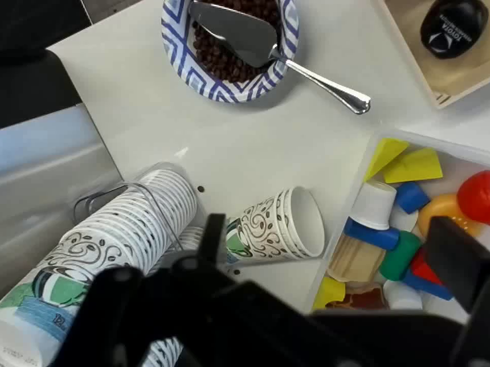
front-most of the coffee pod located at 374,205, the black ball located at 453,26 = The black ball.
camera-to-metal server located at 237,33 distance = 16 inches.
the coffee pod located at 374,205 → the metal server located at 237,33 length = 10 inches.
